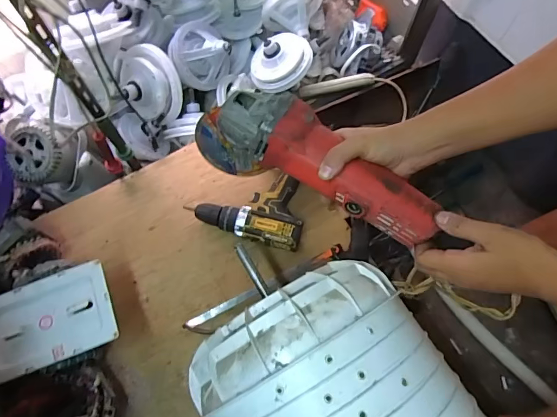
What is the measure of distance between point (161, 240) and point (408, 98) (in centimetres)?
73.9

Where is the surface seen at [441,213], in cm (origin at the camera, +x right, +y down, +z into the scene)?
(16.5, 0.5, 41.5)

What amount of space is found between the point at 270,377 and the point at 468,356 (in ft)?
2.593

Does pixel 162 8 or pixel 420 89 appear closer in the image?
pixel 162 8

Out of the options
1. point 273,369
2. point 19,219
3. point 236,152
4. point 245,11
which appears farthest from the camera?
point 245,11

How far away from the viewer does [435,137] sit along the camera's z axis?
1.306ft

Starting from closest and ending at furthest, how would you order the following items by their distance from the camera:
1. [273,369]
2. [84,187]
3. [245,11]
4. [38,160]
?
1. [273,369]
2. [38,160]
3. [84,187]
4. [245,11]

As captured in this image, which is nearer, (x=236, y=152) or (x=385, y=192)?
(x=385, y=192)

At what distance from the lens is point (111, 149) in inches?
28.43

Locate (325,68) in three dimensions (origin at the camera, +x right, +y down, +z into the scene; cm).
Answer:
(12.0, -36.4, 106.1)

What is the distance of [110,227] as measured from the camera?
762mm

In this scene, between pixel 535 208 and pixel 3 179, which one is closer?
pixel 3 179

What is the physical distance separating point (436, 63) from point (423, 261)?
2.557ft

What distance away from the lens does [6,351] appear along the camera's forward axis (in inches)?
22.28

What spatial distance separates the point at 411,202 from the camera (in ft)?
1.389

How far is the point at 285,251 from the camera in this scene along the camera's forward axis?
2.455 ft

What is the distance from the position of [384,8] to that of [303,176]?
0.884m

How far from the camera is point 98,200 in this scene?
784 mm

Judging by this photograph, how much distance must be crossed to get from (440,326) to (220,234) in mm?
644

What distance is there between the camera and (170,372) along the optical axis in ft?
2.205

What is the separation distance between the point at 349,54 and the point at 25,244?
2.646 feet

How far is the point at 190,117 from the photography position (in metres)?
0.877

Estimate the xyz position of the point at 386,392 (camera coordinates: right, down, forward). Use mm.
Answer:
(104, 177, 390)
